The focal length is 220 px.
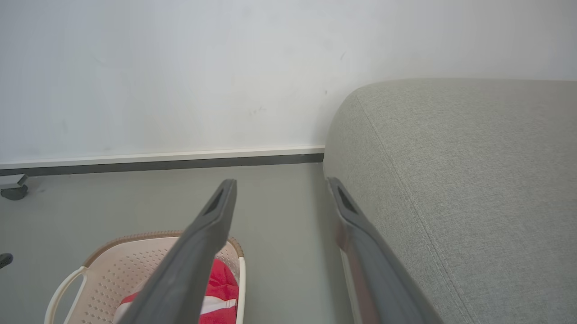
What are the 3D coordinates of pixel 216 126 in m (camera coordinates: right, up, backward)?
(-0.200, 0.098, -0.619)

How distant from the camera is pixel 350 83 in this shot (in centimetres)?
55.6

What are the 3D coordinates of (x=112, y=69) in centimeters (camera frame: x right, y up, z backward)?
(-40.6, 21.2, -49.4)

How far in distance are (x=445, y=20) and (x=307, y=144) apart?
445 mm

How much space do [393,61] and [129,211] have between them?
2.624 ft

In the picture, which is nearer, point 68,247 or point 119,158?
point 68,247

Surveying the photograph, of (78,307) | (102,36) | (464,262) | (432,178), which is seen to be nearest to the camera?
(464,262)

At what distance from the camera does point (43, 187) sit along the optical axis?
2.153ft

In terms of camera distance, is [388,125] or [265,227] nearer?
[388,125]

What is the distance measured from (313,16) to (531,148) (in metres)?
0.424

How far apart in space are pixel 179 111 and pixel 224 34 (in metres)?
0.237

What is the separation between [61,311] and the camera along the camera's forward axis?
0.426 metres

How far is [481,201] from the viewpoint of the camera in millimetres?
217

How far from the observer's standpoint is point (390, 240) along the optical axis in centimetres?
25.0

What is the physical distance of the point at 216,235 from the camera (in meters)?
0.083

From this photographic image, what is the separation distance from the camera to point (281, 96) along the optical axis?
571 mm

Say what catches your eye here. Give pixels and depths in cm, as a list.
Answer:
- seat [459,180]: 24.0 cm
- basket [112,266]: 40.1 cm

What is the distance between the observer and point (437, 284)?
195 mm
